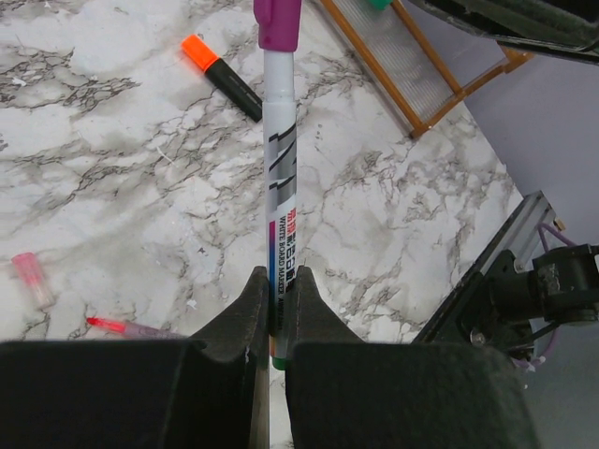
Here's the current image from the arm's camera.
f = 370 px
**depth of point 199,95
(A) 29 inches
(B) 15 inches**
B

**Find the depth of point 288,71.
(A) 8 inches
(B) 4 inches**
B

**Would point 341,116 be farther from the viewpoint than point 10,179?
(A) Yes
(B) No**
A

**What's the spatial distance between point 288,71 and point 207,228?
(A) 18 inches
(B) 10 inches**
B

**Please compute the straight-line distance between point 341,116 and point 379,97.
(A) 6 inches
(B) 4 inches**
B

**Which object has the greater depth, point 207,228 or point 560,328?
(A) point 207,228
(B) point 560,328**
B

